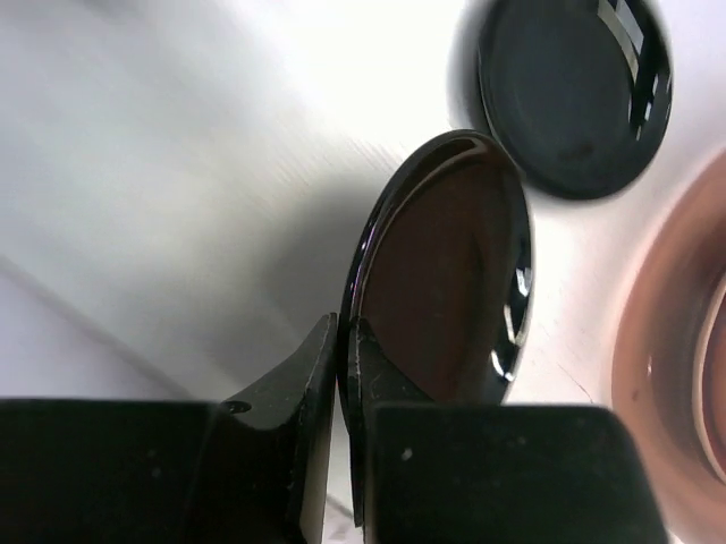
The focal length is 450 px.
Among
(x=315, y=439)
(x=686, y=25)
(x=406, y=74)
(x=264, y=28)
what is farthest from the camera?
(x=686, y=25)

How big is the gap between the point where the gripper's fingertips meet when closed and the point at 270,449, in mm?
96

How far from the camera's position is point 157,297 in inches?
8.83

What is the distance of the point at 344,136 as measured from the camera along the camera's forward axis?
24.9 centimetres

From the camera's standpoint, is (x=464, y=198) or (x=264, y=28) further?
(x=264, y=28)

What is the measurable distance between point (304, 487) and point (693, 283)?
35.2 cm

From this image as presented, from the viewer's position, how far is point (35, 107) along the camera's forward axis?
203 mm

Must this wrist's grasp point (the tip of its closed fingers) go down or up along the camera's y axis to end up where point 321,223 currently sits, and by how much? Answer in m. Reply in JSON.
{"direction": "up", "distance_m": 0.047}

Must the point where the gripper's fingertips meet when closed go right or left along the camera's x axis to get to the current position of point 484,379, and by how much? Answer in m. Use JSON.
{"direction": "right", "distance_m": 0.064}

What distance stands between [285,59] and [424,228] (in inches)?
5.37

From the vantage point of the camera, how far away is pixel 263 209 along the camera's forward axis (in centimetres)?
23.8

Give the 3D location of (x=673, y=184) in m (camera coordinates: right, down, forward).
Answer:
(0.232, -0.071, 0.329)

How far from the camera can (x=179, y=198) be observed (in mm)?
225

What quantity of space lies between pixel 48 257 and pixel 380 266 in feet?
0.541

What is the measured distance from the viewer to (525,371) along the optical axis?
29.8 centimetres

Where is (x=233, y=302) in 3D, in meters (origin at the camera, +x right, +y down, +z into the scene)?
(-0.069, 0.012, 0.236)

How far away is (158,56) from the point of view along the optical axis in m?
0.217

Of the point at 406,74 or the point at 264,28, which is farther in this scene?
the point at 406,74

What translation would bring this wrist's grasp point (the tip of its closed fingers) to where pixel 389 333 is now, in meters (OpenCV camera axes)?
(0.016, 0.004, 0.015)

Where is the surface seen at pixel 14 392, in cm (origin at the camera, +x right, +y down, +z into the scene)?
(-16.5, 5.4, 20.8)

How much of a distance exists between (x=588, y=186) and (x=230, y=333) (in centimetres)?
23.9

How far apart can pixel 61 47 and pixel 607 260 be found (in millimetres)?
346

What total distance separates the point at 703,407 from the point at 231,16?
1.233ft

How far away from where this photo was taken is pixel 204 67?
22.4 centimetres

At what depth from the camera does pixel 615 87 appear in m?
0.296

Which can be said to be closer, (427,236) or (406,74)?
(427,236)

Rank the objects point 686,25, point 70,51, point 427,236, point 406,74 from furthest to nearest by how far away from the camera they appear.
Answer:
point 686,25 > point 406,74 > point 70,51 > point 427,236
